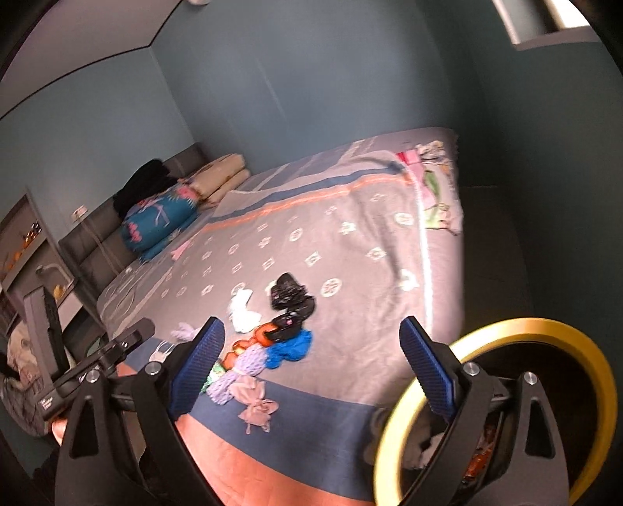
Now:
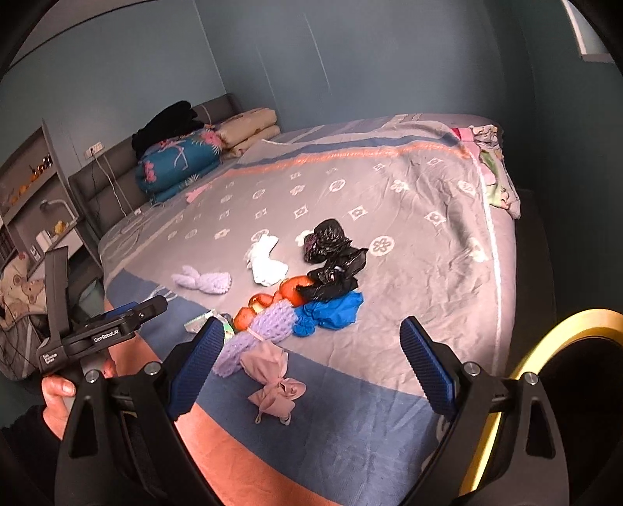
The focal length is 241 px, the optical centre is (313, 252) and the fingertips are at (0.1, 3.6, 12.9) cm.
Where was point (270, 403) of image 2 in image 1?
[252, 416]
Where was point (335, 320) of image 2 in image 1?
[292, 354]
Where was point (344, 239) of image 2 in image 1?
[298, 289]
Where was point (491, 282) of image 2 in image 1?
[419, 305]
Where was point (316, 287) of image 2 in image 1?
[278, 331]
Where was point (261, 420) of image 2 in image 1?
[250, 432]
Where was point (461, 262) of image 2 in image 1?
[393, 293]
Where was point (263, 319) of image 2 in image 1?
[243, 359]
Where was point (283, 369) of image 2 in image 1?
[261, 394]
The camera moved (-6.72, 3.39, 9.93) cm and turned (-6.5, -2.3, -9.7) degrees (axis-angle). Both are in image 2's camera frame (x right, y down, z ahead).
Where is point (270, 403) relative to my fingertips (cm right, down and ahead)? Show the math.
Match in image 1: (252, 416)
Lens distortion: too large to triangulate
Depth: about 20.0 cm
Right of the camera: about -4.3 cm
Down from the camera: about 14.9 cm
From the fingertips = (right, down, depth) - fingertips = (-4.3, 14.9, 20.0) - (0.1, 3.6, 12.9) = (-4.4, 11.3, 7.1) cm
Between the fingers? no
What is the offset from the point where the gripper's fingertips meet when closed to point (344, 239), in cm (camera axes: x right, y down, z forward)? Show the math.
Match in image 1: (298, 289)
Lens distortion: small
Without the rotation = (298, 289) rotated by (6.5, 2.3, 9.7) degrees = (304, 259)
Shift in x = 304 - 344 = -40 px
Pixels from centre = 304 - 313 = -9 px
Depth = (focal length * move right - pixels from centre * move ahead) / shift = (241 * (-6.72) - (-9) * 9.93) / (-40) = (-1619.52 - (-89.37)) / (-40) = -1530.15 / (-40) = 38.3 cm
Right of the camera = (x - centre x) * depth / focal length = (344 - 313) * 38.3 / 241 = 4.9 cm
Down from the camera = (y - centre y) * depth / focal length = (239 - 252) * 38.3 / 241 = -2.1 cm
From the fingertips = (right, down, depth) - fingertips = (4.9, -2.1, 38.3) - (0.1, 3.6, 12.9) = (4.8, -5.7, 25.4) cm
Between the fingers? no
